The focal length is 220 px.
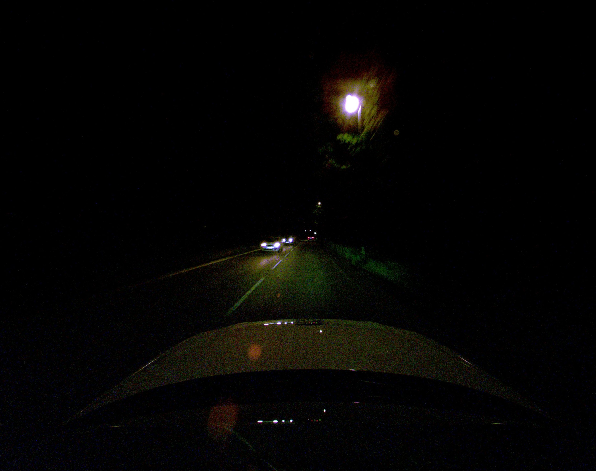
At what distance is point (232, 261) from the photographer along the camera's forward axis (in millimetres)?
13359

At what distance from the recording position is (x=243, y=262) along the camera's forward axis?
13.2m

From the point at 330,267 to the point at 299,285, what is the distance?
4066mm

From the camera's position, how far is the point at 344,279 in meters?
7.69

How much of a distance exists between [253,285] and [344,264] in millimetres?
5851

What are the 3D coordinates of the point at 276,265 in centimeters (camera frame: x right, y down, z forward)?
(-132, 160, 1160)

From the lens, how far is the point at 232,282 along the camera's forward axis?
755 centimetres

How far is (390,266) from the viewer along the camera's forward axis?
6933 millimetres

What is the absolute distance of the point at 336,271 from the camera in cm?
926

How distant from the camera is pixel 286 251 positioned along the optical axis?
21.6m

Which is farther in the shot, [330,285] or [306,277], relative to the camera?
[306,277]

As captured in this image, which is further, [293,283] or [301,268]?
[301,268]

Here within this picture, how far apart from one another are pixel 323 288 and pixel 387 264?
98.0 inches

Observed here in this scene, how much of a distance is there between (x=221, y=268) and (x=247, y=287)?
15.3ft

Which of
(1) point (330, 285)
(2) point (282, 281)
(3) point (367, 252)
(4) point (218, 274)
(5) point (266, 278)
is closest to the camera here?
(1) point (330, 285)

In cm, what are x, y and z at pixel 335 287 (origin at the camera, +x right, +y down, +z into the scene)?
(97, 154, 656)

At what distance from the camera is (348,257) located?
1243 centimetres

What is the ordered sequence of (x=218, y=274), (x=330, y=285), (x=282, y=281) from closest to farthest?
(x=330, y=285) < (x=282, y=281) < (x=218, y=274)

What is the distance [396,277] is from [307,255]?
1153 cm

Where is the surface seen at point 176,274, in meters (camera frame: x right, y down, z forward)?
(-5.14, 1.64, 9.13)

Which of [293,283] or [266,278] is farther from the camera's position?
[266,278]

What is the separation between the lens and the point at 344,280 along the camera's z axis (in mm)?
7501

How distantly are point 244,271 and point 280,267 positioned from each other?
1.79 metres
